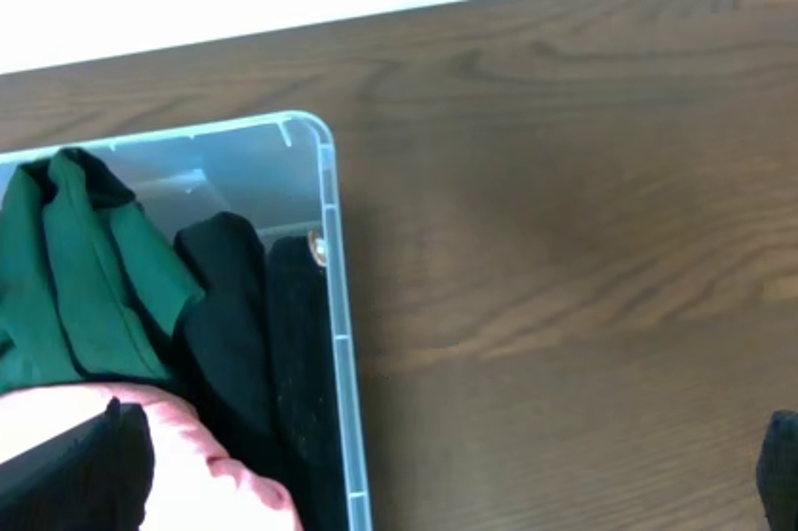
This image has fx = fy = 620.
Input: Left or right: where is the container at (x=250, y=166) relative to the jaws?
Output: left
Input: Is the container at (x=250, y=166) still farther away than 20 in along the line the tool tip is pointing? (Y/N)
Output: N
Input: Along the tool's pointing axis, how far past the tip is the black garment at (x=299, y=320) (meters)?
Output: 0.234
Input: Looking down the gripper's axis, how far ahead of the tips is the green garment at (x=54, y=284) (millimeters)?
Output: 206
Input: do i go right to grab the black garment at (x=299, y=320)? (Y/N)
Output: N
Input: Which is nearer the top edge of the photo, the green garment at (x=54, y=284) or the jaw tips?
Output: the green garment at (x=54, y=284)
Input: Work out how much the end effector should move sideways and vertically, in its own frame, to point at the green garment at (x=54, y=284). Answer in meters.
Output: 0.209 left, then 0.087 down
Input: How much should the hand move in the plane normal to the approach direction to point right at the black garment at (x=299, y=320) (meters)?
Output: 0.091 left, then 0.126 down
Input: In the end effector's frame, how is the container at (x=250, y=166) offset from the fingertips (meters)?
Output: 0.141 left, then 0.063 down, then 0.329 forward
